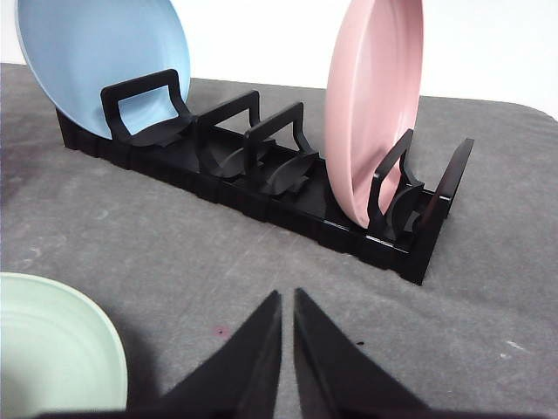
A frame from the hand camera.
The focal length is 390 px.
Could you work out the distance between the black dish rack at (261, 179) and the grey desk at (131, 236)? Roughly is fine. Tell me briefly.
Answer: About 12 cm apart.
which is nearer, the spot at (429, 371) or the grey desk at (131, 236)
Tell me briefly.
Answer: Looks like the spot at (429, 371).
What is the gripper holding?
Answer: Nothing
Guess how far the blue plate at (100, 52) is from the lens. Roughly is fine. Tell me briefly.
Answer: 42 cm from the camera.
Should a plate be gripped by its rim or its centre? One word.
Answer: Rim
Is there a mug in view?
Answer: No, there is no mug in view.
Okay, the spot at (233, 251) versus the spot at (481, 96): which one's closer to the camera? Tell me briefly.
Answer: I'd say the spot at (233, 251).
